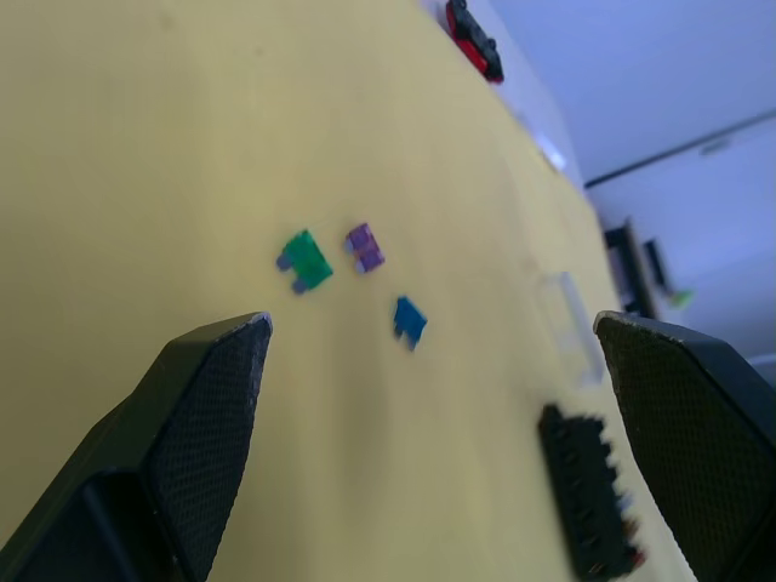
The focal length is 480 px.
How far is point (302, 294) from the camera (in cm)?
17.1
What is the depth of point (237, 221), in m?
0.158
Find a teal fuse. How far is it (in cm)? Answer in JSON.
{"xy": [408, 319], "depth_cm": 21.9}
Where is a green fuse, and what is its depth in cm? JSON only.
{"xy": [302, 262], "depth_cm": 17.4}
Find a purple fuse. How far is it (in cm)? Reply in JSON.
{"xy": [365, 246], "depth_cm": 20.8}
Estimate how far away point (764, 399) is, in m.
0.062
